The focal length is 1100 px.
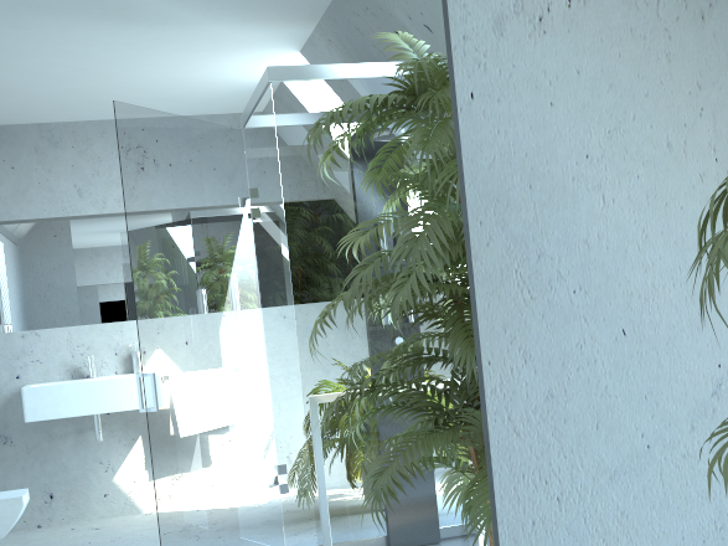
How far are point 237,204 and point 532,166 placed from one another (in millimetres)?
550

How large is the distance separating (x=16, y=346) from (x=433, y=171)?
31.0 inches

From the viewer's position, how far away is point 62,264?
188 cm

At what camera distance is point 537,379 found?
6.66ft

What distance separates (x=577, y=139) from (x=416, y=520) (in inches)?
30.4

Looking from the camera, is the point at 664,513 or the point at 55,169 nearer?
the point at 55,169

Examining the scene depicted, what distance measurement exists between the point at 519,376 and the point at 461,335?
132mm

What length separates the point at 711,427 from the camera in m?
2.10

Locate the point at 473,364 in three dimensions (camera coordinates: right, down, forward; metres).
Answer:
(0.20, 0.17, 2.02)

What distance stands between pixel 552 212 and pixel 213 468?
0.78 meters

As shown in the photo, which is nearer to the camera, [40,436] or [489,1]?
[40,436]

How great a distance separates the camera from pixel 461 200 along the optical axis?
2033 millimetres

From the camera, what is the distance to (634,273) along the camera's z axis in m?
2.08

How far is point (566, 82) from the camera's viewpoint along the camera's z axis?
2.07 m

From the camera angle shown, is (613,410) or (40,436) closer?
(40,436)

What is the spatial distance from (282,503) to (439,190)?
632 millimetres

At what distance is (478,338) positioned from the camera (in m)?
2.02

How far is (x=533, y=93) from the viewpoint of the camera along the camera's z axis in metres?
2.05

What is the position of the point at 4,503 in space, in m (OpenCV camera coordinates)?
(-0.60, 0.38, 1.84)

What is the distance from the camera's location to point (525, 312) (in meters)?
2.03

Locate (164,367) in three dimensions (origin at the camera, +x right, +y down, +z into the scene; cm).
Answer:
(-34, 16, 191)
